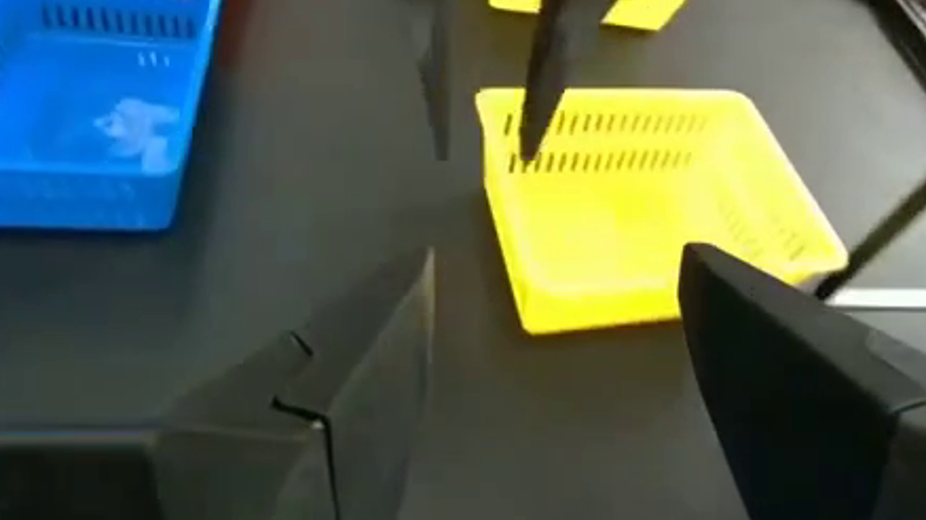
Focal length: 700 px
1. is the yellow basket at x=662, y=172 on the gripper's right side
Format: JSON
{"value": true}
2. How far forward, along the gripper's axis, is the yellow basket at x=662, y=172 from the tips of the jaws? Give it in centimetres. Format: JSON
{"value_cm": 26.5}
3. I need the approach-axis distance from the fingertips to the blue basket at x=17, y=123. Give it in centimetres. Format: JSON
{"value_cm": 21.1}
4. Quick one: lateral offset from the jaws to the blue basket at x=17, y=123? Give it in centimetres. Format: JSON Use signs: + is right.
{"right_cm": -24.0}
